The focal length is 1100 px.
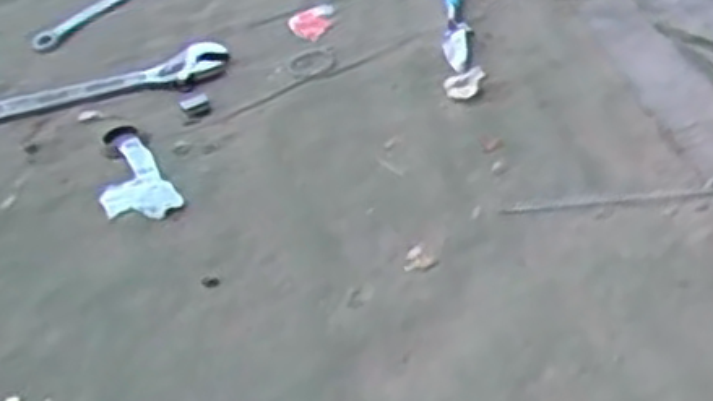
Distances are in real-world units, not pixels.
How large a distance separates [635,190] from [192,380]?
0.30 meters

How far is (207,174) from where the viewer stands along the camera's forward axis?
780mm

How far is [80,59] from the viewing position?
0.91 metres

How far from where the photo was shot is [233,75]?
2.886ft

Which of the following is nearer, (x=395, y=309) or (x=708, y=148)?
(x=395, y=309)

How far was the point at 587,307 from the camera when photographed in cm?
61.5

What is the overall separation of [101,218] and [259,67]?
7.72 inches

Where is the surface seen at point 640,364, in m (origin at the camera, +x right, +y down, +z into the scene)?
(0.152, 0.089, 0.580)

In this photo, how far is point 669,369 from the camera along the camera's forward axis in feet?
1.89

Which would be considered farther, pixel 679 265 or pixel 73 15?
pixel 73 15

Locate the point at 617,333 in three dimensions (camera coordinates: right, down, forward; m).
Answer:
(0.144, 0.074, 0.597)

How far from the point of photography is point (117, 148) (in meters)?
0.82

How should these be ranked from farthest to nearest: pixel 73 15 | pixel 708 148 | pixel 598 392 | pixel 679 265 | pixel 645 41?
pixel 73 15
pixel 645 41
pixel 708 148
pixel 679 265
pixel 598 392

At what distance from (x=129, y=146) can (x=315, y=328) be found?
0.800 feet

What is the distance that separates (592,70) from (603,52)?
0.081 ft

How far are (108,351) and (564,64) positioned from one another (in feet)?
1.28

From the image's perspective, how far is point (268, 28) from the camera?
37.00 inches

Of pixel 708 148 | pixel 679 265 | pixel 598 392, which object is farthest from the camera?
pixel 708 148

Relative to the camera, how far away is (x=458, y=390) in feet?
1.93

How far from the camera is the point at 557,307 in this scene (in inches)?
24.42

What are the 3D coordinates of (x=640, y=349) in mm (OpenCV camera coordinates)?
(155, 82, 588)

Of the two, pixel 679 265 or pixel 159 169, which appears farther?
pixel 159 169

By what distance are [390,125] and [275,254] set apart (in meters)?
0.15
